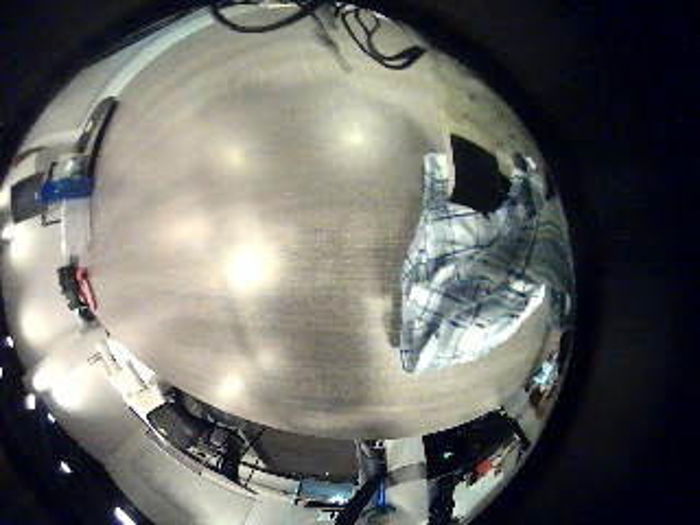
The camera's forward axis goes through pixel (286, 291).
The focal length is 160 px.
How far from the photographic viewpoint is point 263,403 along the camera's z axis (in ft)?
0.760

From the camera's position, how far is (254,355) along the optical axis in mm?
199

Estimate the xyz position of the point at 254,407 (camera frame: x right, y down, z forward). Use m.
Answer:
(-0.052, 0.203, 0.244)

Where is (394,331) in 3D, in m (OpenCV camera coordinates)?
(0.107, 0.039, 0.139)

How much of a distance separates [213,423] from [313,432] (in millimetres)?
1384

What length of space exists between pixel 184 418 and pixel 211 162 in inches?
57.97

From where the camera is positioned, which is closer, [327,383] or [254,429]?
[327,383]

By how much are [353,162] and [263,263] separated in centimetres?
12.1

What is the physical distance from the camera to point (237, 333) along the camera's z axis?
7.71 inches

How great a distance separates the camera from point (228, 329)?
198 mm

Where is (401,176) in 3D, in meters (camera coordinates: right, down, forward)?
(0.095, -0.094, 0.097)

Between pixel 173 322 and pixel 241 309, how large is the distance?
146 mm

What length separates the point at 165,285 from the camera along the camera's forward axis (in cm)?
21.4

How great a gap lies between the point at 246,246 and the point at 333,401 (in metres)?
0.221

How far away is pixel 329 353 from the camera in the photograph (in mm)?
167

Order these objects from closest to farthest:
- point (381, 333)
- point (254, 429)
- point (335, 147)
point (335, 147)
point (381, 333)
point (254, 429)

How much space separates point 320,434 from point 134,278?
44.6 centimetres

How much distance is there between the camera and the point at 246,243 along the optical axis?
0.156m

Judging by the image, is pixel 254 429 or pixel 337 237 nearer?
pixel 337 237

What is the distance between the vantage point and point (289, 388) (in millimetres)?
201

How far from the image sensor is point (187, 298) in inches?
8.09

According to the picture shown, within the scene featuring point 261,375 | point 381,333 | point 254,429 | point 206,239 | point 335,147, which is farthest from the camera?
point 254,429

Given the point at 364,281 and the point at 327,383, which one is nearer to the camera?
the point at 364,281
